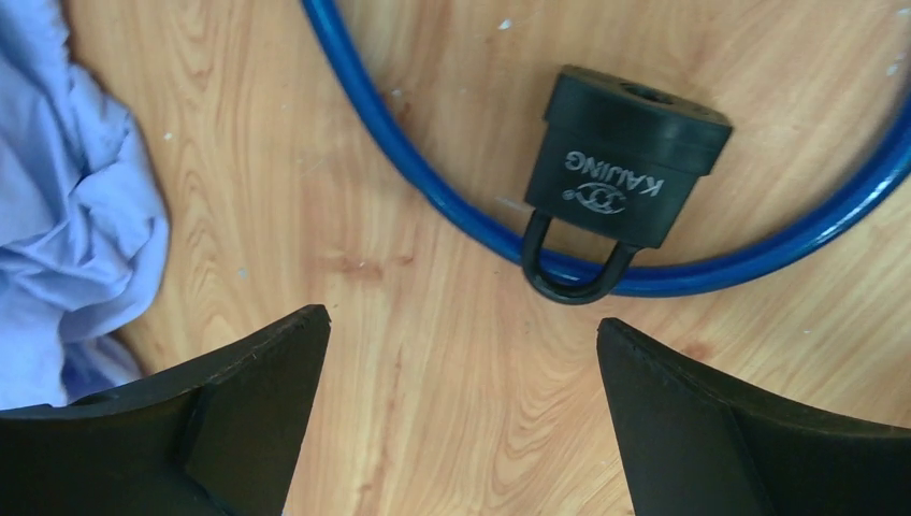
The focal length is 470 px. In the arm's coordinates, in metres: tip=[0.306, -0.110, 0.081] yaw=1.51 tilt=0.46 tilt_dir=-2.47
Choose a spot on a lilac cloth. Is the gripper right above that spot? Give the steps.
Lilac cloth: pixel (84, 223)
Going straight down, the gripper lands at: (508, 239)
Error right in the picture ≈ -0.234 m
Error up in the picture ≈ -0.020 m, ignoring height (the point only appears above the landing spot because of the viewpoint)
Picture right, in the arm's axes = (cos(yaw), sin(yaw)) = (cos(1.51), sin(1.51)) = (0.061, 0.998)
Picture up, in the arm's axes = (-sin(yaw), cos(yaw)) = (-0.998, 0.061)
Move = error right × picture right + error up × picture up = -0.234 × (0.061, 0.998) + (-0.020) × (-0.998, 0.061) = (0.006, -0.235) m
Goal = tip + move = (0.306, -0.110) + (0.006, -0.235) = (0.312, -0.345) m
Distance to move = √(0.006² + (-0.235)²) = 0.235 m
Lined up (within 0.02 m)? 0.235 ≥ 0.02, so no
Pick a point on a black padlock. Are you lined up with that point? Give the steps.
Black padlock: pixel (634, 140)
Going straight down, the gripper lands at: (508, 239)
Error right in the picture ≈ 0.043 m
Error up in the picture ≈ 0.053 m
Picture right, in the arm's axes = (cos(yaw), sin(yaw)) = (cos(1.51), sin(1.51)) = (0.061, 0.998)
Picture up, in the arm's axes = (-sin(yaw), cos(yaw)) = (-0.998, 0.061)
Move = error right × picture right + error up × picture up = 0.043 × (0.061, 0.998) + 0.053 × (-0.998, 0.061) = (-0.050, 0.046) m
Goal = tip + move = (0.306, -0.110) + (-0.050, 0.046) = (0.256, -0.064) m
Distance to move = √((-0.050)² + 0.046²) = 0.068 m
Lined up (within 0.02 m)? 0.068 ≥ 0.02, so no
